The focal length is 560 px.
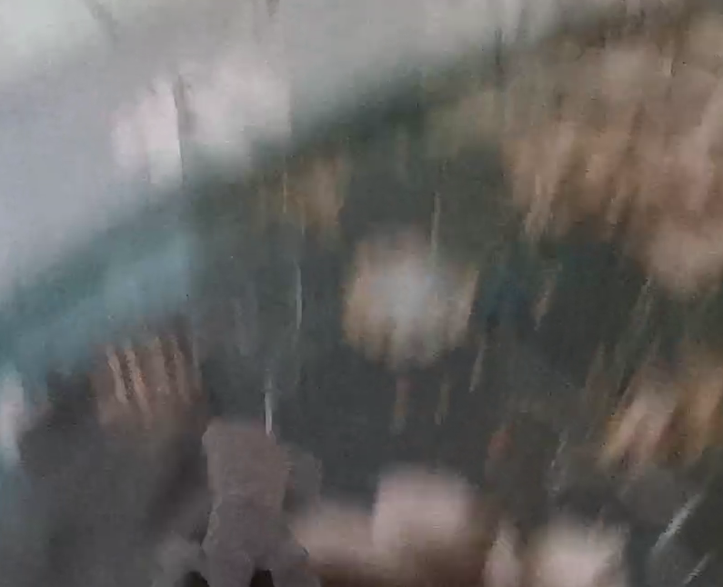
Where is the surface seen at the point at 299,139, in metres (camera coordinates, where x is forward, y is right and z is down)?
(0.466, -0.046, -0.133)

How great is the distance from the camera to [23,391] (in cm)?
36.4

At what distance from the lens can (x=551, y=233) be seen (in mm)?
295

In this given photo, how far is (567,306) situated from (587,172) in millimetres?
117

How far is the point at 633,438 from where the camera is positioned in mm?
199

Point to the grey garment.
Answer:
(255, 502)

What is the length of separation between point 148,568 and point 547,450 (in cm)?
18.2

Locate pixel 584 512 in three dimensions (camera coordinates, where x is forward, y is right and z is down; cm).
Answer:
(18.4, 8.6, 7.3)

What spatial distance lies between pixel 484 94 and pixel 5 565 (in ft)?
1.578

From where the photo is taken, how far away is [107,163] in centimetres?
46.2

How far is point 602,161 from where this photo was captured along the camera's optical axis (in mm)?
330

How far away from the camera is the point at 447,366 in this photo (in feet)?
0.826

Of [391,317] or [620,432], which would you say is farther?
[391,317]

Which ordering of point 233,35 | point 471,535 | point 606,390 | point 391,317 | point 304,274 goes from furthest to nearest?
point 233,35, point 304,274, point 391,317, point 606,390, point 471,535

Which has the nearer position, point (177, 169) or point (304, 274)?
point (304, 274)

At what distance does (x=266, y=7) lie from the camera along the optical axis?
0.742 metres

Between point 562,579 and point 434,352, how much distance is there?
0.121m

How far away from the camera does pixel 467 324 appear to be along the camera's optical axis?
0.266 m
